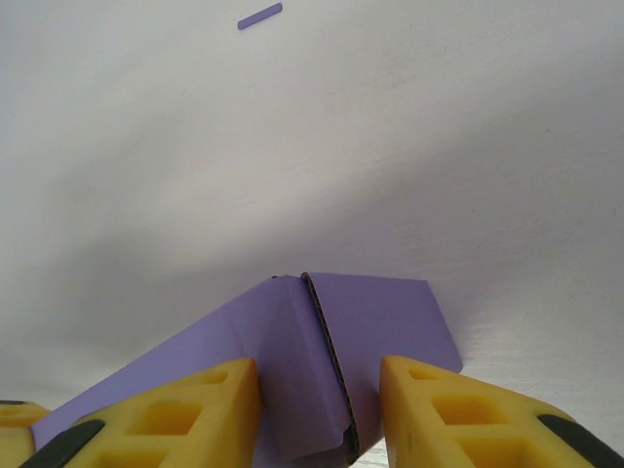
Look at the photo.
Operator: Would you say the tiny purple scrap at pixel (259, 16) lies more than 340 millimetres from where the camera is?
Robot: No
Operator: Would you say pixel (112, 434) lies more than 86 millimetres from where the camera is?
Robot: No
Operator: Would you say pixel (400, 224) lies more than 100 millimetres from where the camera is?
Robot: Yes
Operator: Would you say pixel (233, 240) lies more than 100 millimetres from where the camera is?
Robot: Yes
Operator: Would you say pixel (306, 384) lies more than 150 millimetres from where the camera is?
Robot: No
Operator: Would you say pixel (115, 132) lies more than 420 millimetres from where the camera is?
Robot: No
